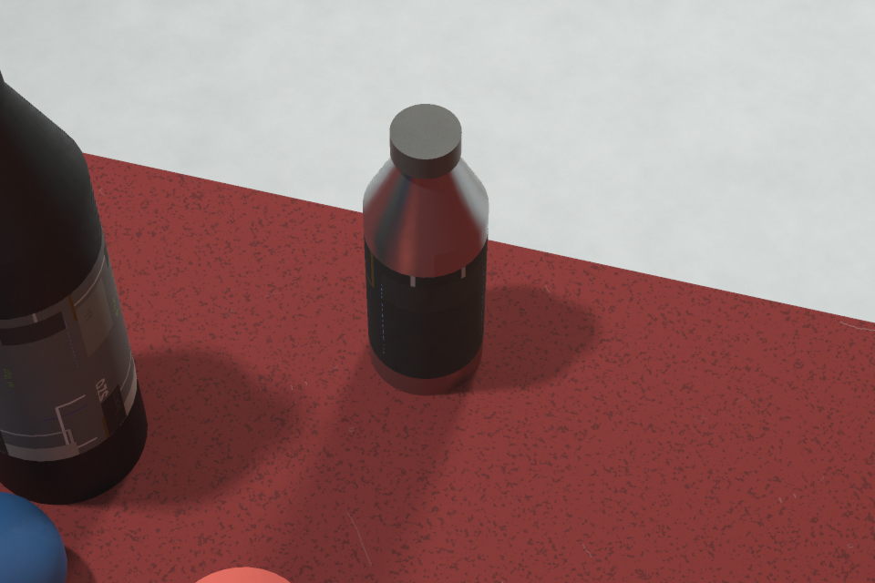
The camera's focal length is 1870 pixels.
what depth is the bottle at pixel [426, 256] at
Use centimeters. Reply in plain English.
Relative to the camera, the bottle at pixel [426, 256] sits at a depth of 79.8 cm.

Does the spot at [769, 196] appear closer to the camera than the spot at [108, 420] in this picture? Yes or no?
No

Distance between the spot at [123, 403] and the bottle at pixel [426, 256] please
Use centimeters. Reply in plain English.
As the crow flies, the spot at [123, 403] to the bottle at pixel [426, 256] is 15.1 cm.

What distance is the spot at [147, 230] from the camera at? Use centimeters. Reply in plain English.
The spot at [147, 230] has a depth from the camera of 94.5 cm.

Is the camera more than 150 cm away from the spot at [38, 408]? Yes or no?
No

